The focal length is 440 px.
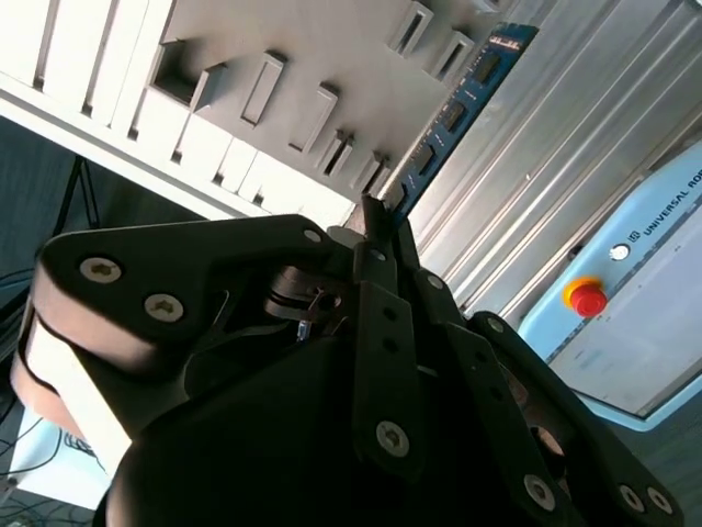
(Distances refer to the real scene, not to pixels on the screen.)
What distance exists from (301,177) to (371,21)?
0.451 ft

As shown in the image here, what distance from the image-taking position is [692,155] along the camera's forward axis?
1.117ft

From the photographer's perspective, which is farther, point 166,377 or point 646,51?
point 646,51

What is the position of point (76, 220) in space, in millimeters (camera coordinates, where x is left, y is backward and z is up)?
(796, -1253, 116)

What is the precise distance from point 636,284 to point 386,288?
0.390 metres

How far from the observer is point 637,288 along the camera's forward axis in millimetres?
405

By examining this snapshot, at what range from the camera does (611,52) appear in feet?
1.091

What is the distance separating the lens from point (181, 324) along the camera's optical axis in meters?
0.074

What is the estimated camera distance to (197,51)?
1.093 feet

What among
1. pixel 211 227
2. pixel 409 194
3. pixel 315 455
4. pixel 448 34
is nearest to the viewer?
pixel 315 455

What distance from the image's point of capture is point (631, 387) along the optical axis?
1.543 ft

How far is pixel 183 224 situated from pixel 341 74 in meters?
0.281

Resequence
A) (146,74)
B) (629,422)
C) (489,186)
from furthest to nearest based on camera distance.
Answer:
(629,422) > (489,186) > (146,74)

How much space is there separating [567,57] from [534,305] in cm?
22.0

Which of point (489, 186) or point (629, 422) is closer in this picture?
point (489, 186)

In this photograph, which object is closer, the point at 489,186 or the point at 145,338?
the point at 145,338

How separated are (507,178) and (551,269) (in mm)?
111

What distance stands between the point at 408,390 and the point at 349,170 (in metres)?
0.317

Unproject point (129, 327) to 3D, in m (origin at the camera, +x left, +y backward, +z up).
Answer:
(0.035, -0.069, -0.011)

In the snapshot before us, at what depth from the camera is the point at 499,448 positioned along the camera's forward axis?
0.073m

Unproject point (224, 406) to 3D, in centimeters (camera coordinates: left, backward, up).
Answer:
(1.9, -6.6, -2.2)

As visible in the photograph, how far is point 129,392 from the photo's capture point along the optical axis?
0.232 feet

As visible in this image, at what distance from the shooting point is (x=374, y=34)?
12.81 inches
